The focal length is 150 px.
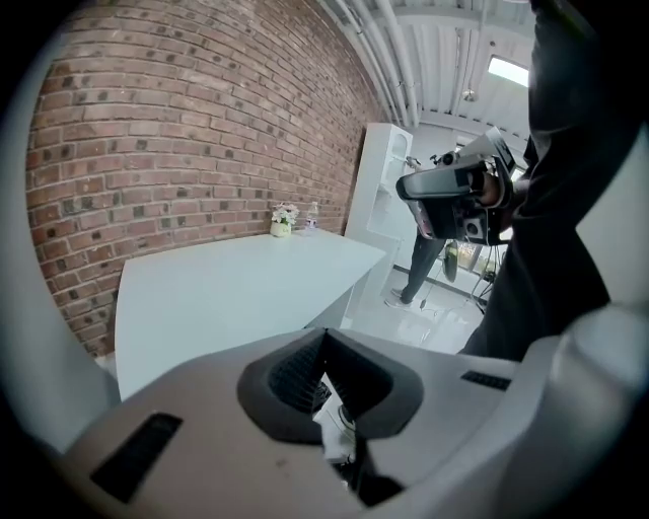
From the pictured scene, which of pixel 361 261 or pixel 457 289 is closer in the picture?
pixel 361 261

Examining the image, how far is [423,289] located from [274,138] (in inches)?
106.52

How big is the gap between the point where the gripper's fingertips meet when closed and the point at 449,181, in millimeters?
178

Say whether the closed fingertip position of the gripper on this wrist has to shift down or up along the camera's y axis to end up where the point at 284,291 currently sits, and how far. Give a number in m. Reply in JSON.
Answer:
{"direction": "down", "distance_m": 0.045}

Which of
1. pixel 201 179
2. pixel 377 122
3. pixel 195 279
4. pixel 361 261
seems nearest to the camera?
pixel 195 279

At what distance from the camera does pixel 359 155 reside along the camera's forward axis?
4.999 ft

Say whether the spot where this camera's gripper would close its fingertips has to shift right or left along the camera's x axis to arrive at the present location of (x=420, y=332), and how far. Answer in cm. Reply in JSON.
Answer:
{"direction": "right", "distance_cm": 99.7}

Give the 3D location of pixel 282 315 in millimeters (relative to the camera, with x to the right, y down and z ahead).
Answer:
(-101, 138, 342)

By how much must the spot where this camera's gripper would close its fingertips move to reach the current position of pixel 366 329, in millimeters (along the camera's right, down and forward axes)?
(378, 622, 1212)

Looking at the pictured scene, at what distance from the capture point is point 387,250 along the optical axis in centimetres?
154.6

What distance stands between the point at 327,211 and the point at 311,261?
851 millimetres

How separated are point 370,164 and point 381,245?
86.9 cm

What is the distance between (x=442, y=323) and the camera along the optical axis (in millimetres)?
1539

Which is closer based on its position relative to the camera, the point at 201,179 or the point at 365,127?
the point at 201,179

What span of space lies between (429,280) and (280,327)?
3.048 m

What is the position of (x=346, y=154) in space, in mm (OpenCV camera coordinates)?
(202, -991, 1293)

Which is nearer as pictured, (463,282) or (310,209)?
(310,209)

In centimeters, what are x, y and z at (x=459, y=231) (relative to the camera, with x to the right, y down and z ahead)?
(19.0, -3.7, 17.3)

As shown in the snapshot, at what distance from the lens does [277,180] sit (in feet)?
2.634

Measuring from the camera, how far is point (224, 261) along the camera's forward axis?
501 millimetres

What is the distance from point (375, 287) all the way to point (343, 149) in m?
1.485

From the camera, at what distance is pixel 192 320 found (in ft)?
0.818

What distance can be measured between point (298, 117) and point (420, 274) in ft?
5.497

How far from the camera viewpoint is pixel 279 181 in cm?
81.8

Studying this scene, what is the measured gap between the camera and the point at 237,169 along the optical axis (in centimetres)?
59.0

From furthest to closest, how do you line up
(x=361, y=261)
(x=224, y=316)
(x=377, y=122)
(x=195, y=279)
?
(x=377, y=122) → (x=361, y=261) → (x=195, y=279) → (x=224, y=316)

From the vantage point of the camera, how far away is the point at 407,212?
2330 mm
